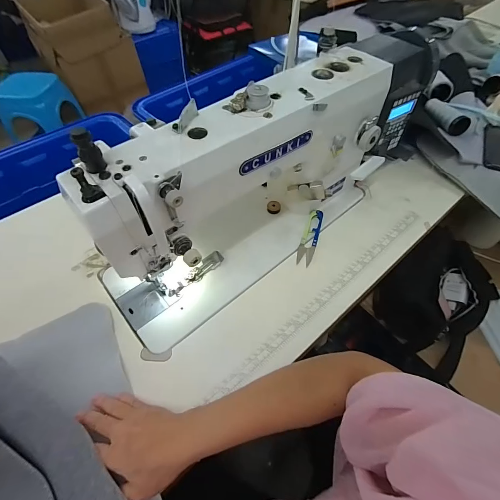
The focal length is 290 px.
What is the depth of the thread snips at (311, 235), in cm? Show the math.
Opposite edges: (316, 209), (297, 264)
True size ≈ 10.0 cm
Size in pixels = √((316 - 297)² + (264 - 209)²) = 58 px
Depth = focal length · true size / size in pixels = 290 · 10.0 / 58 = 50.0 cm
